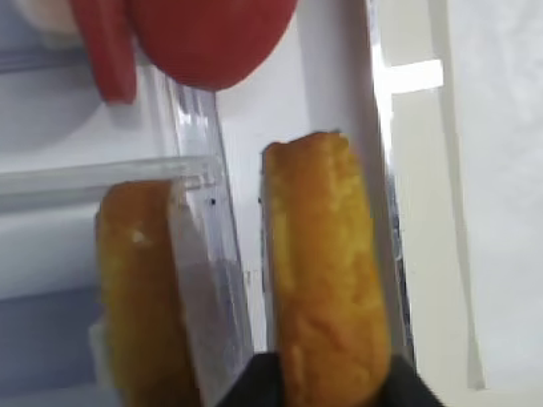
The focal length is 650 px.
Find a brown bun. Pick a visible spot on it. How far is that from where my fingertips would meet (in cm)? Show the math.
Where the fingertips would meet: pixel (334, 401), depth ≈ 12.1 cm
Brown bun: pixel (329, 295), depth ≈ 10.2 cm
Ahead = object depth - fingertip depth = 10.2 - 12.1 = -1.9 cm
Right of the fingertips ≈ -0.1 cm
Down from the fingertips ≈ -2.1 cm
Distance = √(ahead² + right² + down²) = √((-1.9)² + (-0.1)² + (-2.1)²) = 2.8 cm
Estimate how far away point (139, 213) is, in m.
0.151
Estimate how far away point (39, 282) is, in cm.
23.0
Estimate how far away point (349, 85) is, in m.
0.242
